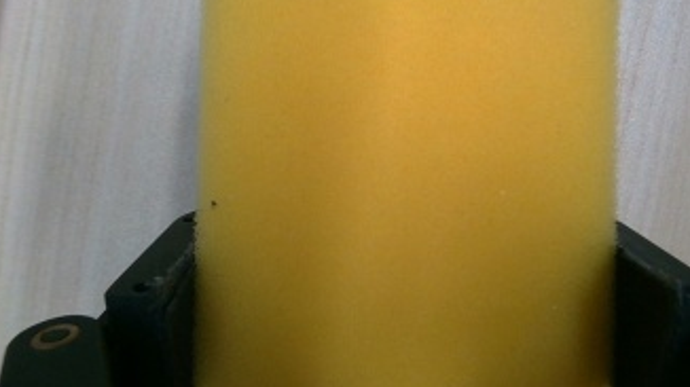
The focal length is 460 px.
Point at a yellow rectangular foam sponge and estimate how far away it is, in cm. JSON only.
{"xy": [405, 208], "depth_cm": 6.8}
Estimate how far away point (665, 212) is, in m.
0.12
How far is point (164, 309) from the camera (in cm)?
6.8
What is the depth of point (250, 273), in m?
0.07
